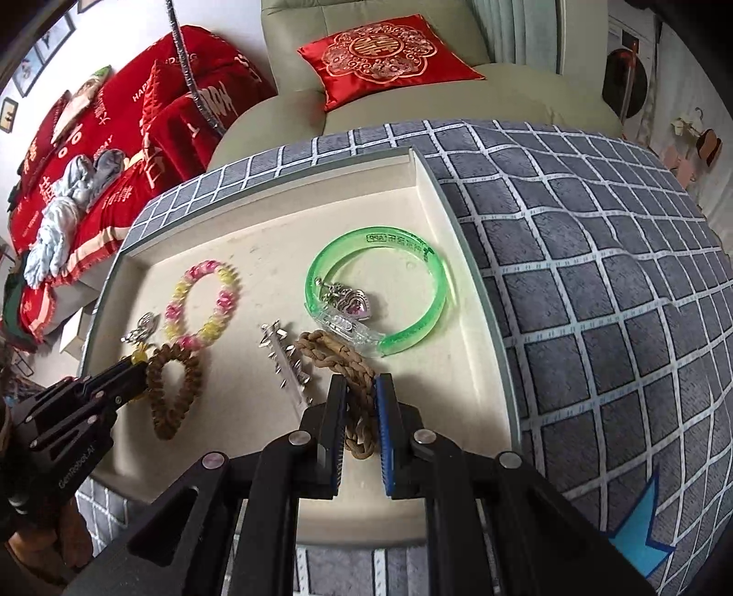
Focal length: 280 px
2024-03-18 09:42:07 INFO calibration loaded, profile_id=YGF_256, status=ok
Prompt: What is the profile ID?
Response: YGF_256

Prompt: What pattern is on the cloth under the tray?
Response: It has a grid of white lines on grey.

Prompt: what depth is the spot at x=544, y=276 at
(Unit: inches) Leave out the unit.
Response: 5.5

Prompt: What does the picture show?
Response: Black grippers reach into a cream tray holding bracelets, a green bangle and hair accessories, on a grey checked cloth in a living room.

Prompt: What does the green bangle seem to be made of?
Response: It seems to be made of translucent plastic or resin.

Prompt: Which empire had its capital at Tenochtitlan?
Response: The Aztec Empire

